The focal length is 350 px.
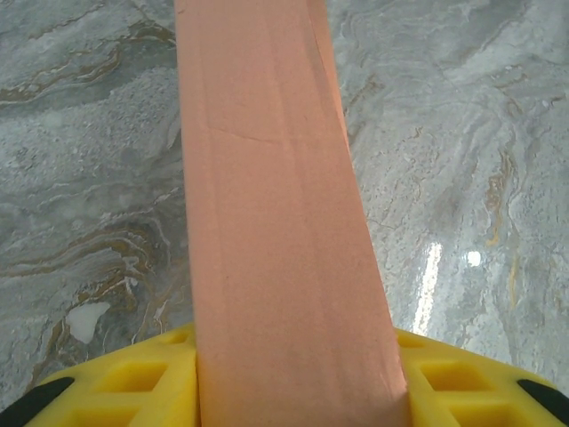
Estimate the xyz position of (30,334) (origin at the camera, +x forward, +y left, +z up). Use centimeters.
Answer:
(17.5, 13.1, -6.1)

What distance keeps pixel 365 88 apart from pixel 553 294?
18.6 centimetres

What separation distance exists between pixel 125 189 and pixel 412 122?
0.657 ft

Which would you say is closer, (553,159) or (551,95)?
(553,159)

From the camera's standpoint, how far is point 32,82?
225 mm

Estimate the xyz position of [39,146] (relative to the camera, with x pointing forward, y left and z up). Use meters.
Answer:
(0.211, 0.152, 0.041)

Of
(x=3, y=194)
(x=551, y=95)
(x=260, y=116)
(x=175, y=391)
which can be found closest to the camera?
(x=175, y=391)

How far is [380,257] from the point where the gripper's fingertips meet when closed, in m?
0.13

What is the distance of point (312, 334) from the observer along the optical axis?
6.9 cm

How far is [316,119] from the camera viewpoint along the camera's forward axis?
0.09 meters

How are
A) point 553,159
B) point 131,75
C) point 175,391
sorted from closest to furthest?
point 175,391, point 131,75, point 553,159

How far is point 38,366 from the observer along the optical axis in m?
0.17

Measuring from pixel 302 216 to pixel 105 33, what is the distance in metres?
0.25

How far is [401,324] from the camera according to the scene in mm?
201

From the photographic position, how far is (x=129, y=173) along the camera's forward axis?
0.21 m

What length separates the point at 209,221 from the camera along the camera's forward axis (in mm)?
76

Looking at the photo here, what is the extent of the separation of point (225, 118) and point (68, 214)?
0.16 m

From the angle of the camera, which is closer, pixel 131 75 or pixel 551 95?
pixel 131 75

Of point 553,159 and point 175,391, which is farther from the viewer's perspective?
point 553,159

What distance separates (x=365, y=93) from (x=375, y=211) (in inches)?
3.65

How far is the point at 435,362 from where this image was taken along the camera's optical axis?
0.228 feet

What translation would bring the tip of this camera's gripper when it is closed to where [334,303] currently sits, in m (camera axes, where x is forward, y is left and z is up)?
(-0.022, -0.008, 0.017)

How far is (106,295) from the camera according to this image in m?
0.19

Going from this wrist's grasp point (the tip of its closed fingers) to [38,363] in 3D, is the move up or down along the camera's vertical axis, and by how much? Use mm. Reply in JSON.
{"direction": "down", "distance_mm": 39}

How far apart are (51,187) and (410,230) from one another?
220mm

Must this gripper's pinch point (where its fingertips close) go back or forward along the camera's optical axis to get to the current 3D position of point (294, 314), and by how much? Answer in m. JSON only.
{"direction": "back", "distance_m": 0.023}

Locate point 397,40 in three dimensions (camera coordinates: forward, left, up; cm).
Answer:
(28.0, -8.8, 14.0)
